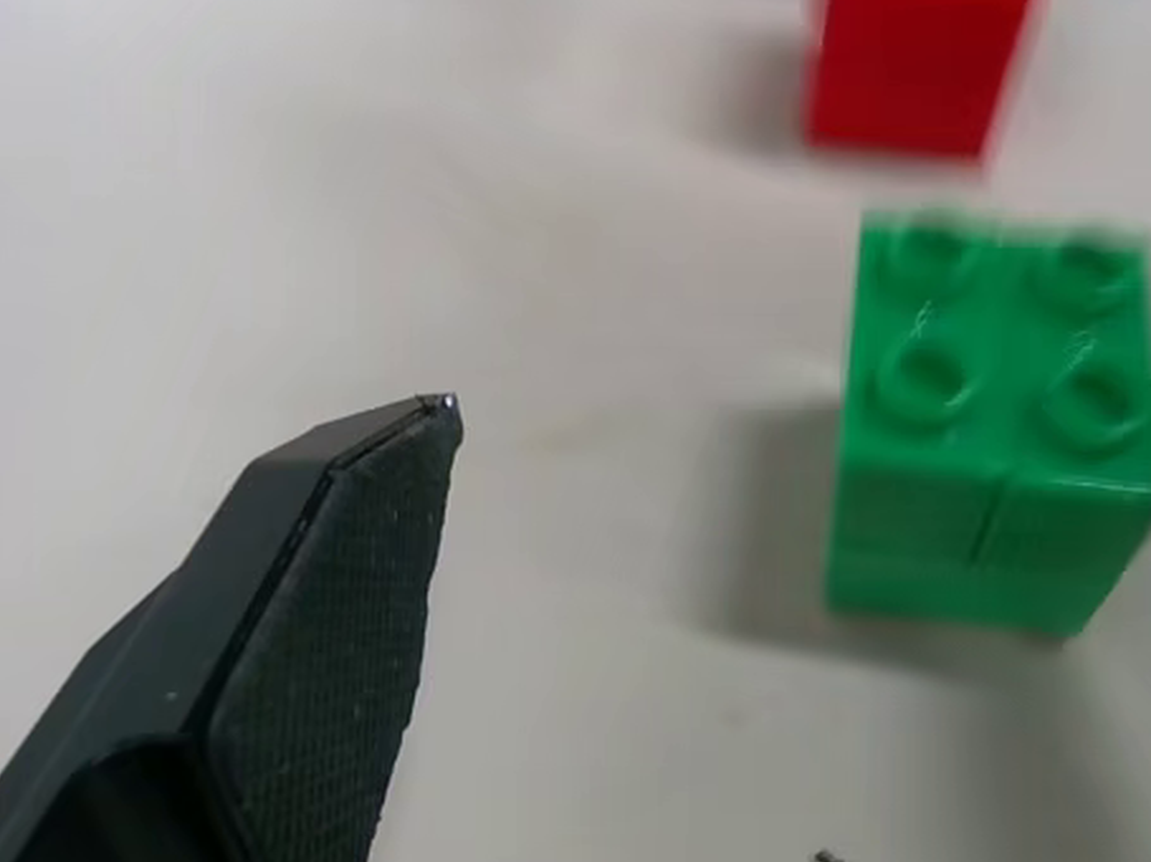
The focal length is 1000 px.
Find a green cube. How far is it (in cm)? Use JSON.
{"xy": [1008, 463], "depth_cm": 9.5}
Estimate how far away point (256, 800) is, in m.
0.06
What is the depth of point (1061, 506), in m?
0.10
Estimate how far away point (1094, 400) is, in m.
0.10
